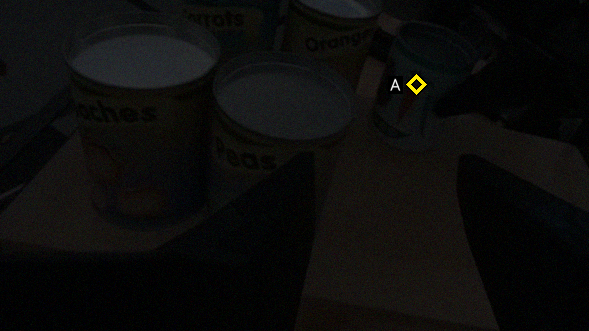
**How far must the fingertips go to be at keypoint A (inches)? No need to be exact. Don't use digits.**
Eight inches.

